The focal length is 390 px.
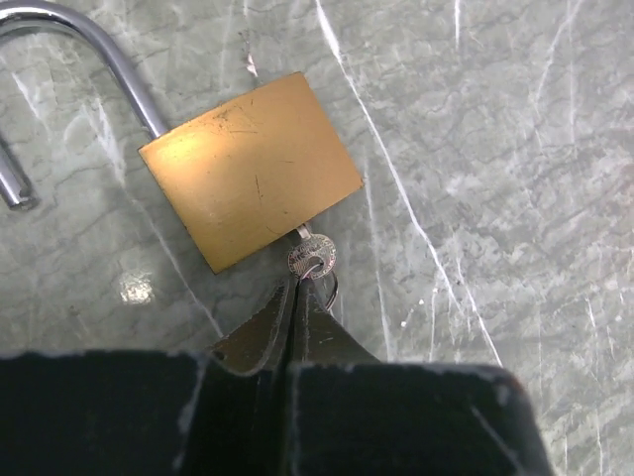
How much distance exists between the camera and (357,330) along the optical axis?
0.16 m

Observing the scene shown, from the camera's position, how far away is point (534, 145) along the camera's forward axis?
0.20 metres

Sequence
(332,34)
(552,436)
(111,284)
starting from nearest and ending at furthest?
(111,284) → (332,34) → (552,436)

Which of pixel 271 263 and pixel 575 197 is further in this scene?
pixel 575 197

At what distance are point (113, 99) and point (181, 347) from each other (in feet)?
0.31

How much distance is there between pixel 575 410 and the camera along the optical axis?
200 millimetres

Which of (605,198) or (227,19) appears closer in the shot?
(227,19)

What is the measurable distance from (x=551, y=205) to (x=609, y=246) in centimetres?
4.7

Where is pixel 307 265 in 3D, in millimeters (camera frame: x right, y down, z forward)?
(-3, 9, 148)

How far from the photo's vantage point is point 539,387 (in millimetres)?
193

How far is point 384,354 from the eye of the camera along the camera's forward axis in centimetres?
16.8

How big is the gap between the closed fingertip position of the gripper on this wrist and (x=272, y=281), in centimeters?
1.2

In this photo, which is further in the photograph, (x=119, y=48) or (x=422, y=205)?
(x=422, y=205)

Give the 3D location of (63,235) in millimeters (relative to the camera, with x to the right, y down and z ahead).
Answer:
(-87, -2, 132)

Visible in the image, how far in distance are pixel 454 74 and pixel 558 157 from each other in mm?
74

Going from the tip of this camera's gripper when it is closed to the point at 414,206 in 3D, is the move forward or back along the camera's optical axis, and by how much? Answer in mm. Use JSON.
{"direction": "forward", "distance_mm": 26}

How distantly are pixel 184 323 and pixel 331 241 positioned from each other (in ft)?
0.21

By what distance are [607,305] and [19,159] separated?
27.9 centimetres

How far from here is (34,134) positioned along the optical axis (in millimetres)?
131

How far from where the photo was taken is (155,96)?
143mm

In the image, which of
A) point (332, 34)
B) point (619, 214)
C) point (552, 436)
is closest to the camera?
point (332, 34)

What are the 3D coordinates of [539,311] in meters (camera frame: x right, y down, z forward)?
(0.113, 0.036, 0.195)

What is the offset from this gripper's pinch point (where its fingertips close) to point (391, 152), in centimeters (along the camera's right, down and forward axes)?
(4.0, -5.7, 2.4)

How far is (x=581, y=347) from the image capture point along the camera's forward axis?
7.98 inches

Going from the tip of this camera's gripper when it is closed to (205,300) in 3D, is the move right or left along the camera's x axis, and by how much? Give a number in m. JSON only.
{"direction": "left", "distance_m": 0.036}

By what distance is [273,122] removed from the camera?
135mm

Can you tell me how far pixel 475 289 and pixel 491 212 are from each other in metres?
0.04
